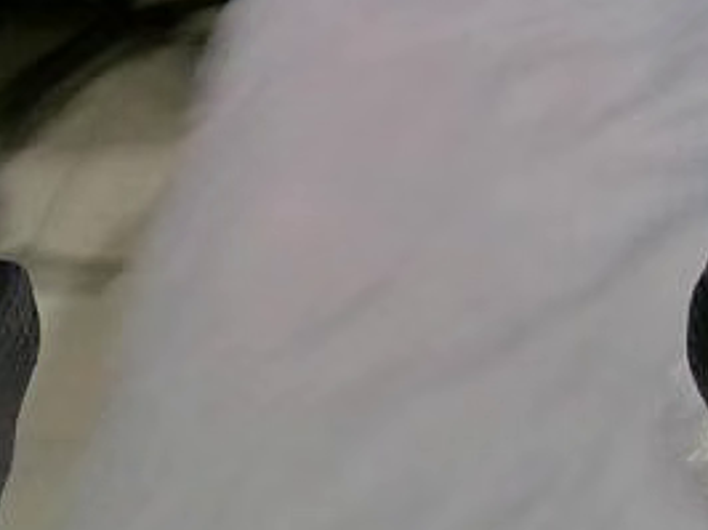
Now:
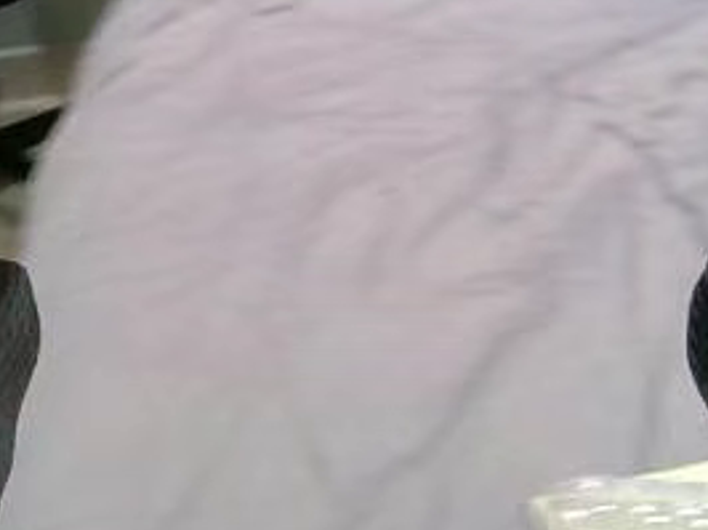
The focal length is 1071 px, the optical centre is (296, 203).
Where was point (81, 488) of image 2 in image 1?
[251, 283]
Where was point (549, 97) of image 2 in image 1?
out of view
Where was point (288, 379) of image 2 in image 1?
[451, 225]
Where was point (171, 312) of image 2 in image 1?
[346, 151]
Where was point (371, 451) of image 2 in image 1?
[523, 297]
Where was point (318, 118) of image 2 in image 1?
[501, 6]
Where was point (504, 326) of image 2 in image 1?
[663, 214]
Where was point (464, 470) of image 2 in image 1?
[610, 327]
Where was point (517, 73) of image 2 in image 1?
out of view
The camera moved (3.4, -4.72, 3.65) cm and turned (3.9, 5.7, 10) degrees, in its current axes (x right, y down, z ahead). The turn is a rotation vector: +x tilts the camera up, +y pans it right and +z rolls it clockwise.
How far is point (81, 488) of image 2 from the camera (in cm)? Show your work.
In image 1: (251, 283)
Lens distortion: small
With the camera's turn undone = (251, 283) rotated by (-3.9, -5.7, -10) degrees = (165, 374)
Disparity in y = 374 - 488 = -114 px
Pixels from centre = 374 - 203 = 171 px
Depth = (focal length · move down - pixels from centre · move ahead) / disparity = (1071 · (-4.72) - 171 · 3.65) / (-114) = (-5055.12 - 624.15) / (-114) = -5679.27 / (-114) = 49.8 cm
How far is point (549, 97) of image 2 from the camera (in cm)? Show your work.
In image 1: out of view, so can't triangulate
Estimated depth ≈ 74.8 cm
